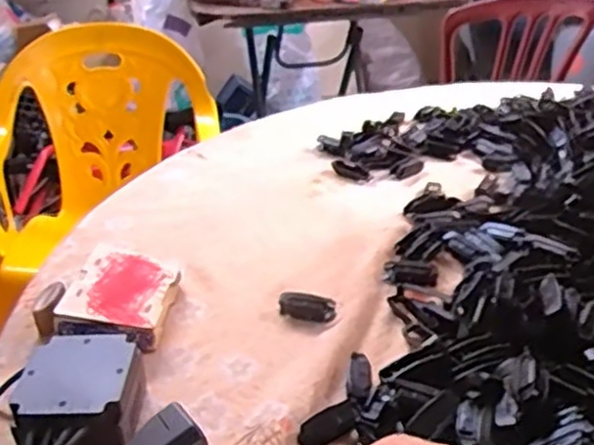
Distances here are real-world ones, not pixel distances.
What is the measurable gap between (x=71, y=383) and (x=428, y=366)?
24.7 centimetres

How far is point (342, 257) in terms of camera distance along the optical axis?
670 mm

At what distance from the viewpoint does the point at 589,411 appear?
0.429 metres

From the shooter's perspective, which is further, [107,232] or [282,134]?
[282,134]

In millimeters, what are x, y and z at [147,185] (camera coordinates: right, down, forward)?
(-185, -46, 822)

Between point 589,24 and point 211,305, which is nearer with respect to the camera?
point 211,305

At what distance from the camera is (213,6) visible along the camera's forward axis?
2.102m

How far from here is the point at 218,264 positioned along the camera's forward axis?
66.6cm

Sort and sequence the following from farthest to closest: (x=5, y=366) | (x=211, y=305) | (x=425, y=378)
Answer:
(x=211, y=305)
(x=5, y=366)
(x=425, y=378)

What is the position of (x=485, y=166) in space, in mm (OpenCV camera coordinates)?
(231, -69, 847)

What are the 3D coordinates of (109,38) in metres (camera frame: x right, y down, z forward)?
(-0.472, -0.462, 1.656)

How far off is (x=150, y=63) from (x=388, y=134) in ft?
3.185

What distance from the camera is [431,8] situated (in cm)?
220.5

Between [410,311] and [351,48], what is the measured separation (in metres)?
2.058

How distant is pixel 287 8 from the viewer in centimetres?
208.3

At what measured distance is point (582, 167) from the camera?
763 mm

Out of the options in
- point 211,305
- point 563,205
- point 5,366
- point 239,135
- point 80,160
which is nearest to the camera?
point 5,366

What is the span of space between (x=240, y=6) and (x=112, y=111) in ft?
2.100

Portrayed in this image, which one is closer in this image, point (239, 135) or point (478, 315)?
point (478, 315)

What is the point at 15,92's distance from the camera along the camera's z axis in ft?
5.135

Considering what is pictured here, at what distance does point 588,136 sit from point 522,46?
1036mm

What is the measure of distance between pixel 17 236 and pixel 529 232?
1.146 metres

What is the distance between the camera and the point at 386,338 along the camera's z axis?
1.867 feet
